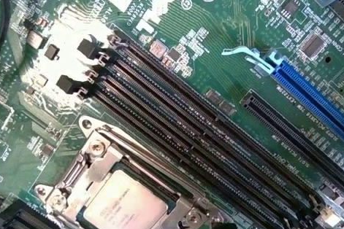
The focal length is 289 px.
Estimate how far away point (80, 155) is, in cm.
16.2
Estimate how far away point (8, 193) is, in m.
0.181
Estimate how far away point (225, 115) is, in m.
0.154
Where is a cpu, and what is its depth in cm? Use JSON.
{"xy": [123, 210], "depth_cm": 17.0}
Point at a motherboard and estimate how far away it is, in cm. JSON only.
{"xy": [318, 20], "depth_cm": 13.5}
